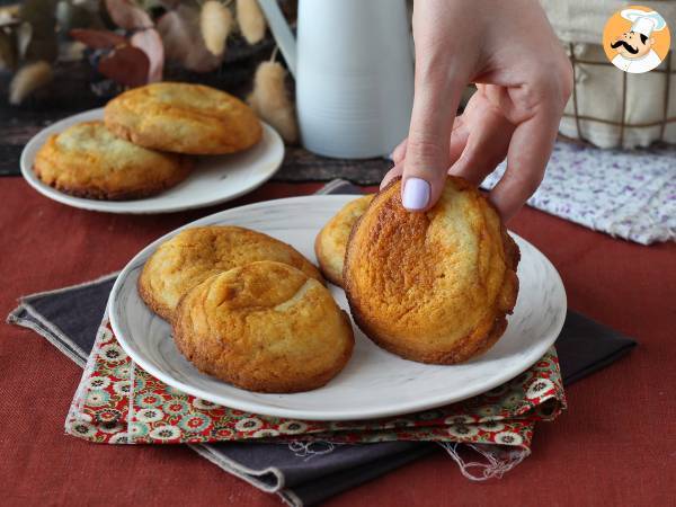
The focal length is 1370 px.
How much distance separates the camera from point x=134, y=426?
Answer: 27.9 inches.
What's the distance from my viewpoint to point x=642, y=46?
Answer: 38.8 inches.
Checking: how far is the white plate with cookie @ x=370, y=361 from the golden brown cookie @ x=433, y=274?
Answer: 2.4 inches.
Report the depth value at the white plate with cookie @ x=370, y=361.
Answer: 29.0 inches.
